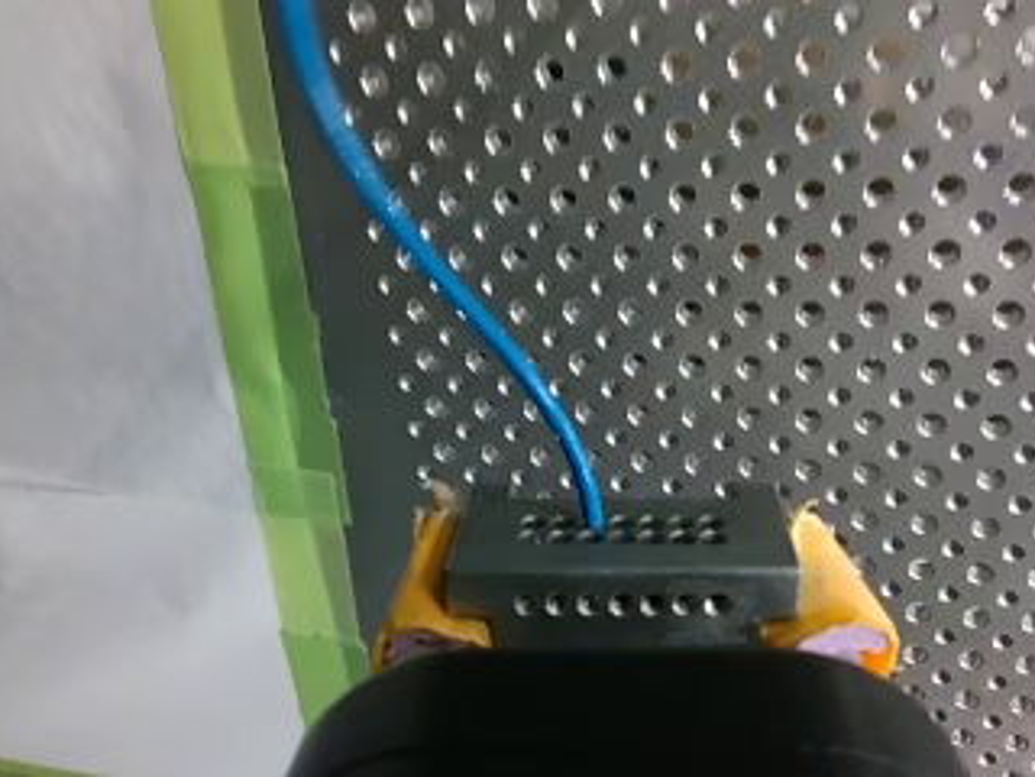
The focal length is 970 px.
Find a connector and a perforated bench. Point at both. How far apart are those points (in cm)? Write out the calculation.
Connector: pixel (622, 587), depth ≈ 11.2 cm
Perforated bench: pixel (965, 325), depth ≈ 31.1 cm
Offset across the image ≈ 12.3 cm
Depth offset = 31.1 − 11.2 = 19.9 cm
Distance = √(offset across the image² + depth offset²) = √(12.3² + 19.9²) = 23.4 cm
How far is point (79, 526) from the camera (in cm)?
46.8
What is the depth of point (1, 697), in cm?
55.2
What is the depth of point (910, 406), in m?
0.328
